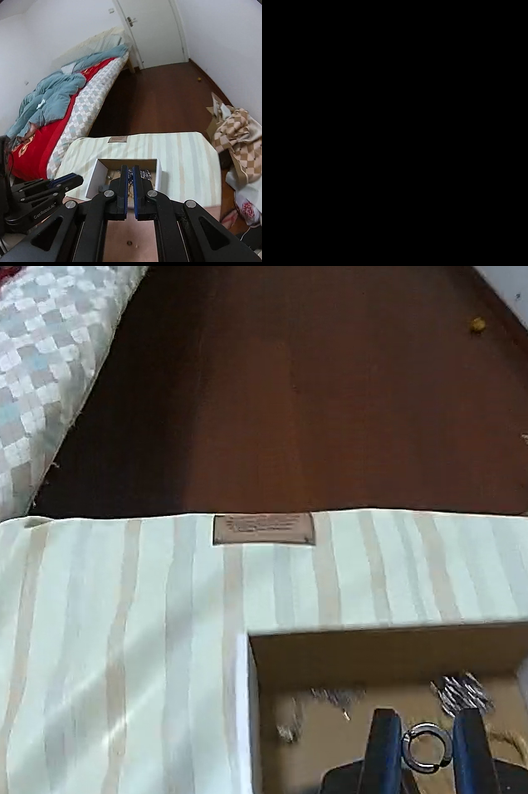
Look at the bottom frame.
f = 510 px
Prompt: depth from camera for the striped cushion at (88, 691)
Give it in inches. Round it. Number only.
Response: 12

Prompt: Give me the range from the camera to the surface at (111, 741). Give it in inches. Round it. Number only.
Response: 11

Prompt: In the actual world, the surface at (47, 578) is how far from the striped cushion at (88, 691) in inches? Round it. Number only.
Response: 4

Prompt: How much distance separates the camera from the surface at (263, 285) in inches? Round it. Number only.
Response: 66

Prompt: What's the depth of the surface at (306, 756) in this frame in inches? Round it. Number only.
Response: 11

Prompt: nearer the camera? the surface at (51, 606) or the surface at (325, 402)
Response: surface at (51, 606)

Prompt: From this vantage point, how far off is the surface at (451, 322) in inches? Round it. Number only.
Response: 61

